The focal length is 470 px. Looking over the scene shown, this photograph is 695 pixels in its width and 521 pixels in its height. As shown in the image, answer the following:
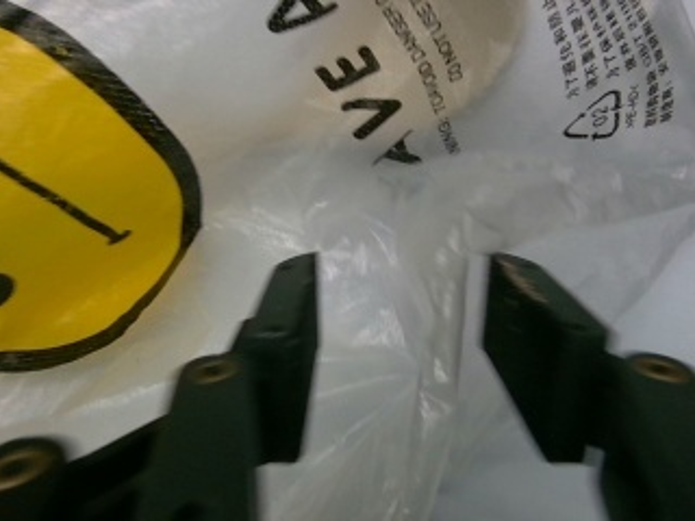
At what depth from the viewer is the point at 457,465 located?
0.121m

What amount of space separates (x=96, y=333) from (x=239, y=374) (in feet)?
0.317

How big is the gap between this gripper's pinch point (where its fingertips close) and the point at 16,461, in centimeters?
7.7

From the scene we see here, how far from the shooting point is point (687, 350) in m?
0.135

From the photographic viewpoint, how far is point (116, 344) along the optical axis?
0.145 meters

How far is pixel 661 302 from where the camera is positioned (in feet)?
0.465

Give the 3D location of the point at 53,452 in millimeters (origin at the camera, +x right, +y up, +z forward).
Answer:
(-37, -24, 59)

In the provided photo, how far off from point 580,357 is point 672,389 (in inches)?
0.48

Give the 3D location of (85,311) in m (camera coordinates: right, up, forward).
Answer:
(-0.078, -0.015, 0.142)

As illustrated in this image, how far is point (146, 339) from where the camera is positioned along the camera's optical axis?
0.475 ft

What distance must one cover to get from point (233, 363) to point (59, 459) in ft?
0.079

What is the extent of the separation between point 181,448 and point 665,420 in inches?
2.35

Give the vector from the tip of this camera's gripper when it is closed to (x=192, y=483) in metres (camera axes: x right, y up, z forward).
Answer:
(-0.028, -0.018, -0.061)

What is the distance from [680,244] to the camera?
0.151 meters

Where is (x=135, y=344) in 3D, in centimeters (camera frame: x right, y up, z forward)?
(-6.5, -2.6, 14.5)

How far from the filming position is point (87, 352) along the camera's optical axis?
143mm

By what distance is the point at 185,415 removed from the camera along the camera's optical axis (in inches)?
2.41

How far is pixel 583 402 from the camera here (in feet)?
0.242

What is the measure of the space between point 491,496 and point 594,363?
6.4 centimetres
